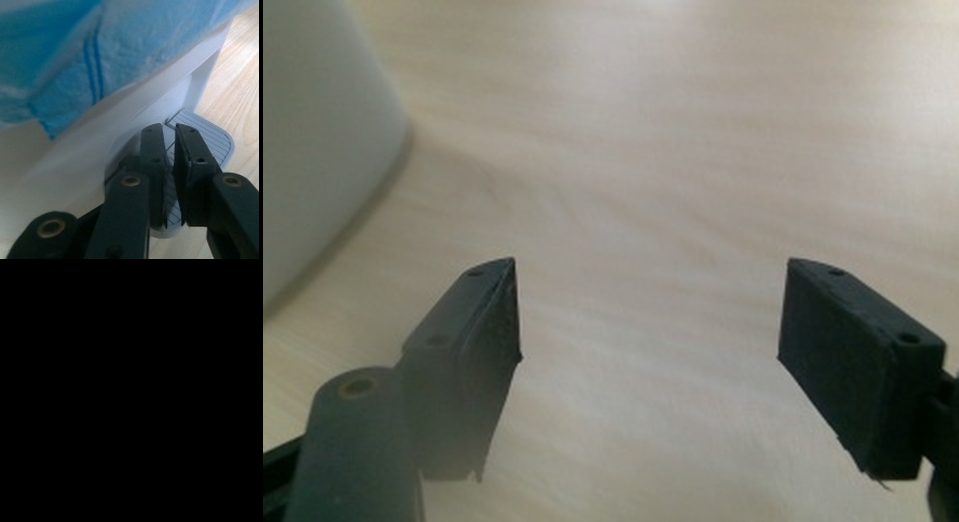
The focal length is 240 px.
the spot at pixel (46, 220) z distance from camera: 2.3 inches.
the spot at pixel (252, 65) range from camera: 9.2 inches.
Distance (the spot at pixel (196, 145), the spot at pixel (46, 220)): 2.2 inches.
